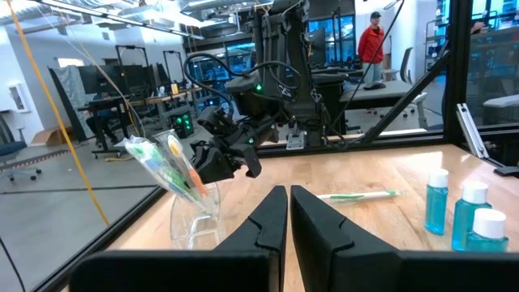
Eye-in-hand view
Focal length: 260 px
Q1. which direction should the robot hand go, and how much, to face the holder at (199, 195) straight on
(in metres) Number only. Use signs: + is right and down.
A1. [-0.10, 0.14]

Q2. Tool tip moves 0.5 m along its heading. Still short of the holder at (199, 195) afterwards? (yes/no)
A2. no

